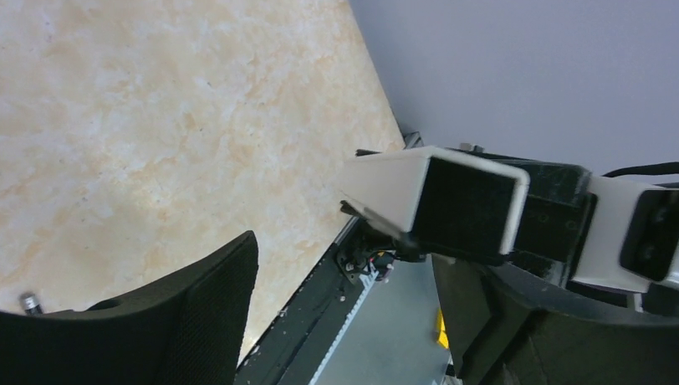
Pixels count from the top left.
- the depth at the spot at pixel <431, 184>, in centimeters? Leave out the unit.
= 8.6
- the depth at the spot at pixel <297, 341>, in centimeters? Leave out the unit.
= 52.8
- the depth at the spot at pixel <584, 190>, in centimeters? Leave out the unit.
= 18.6
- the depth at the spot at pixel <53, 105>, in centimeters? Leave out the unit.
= 33.0
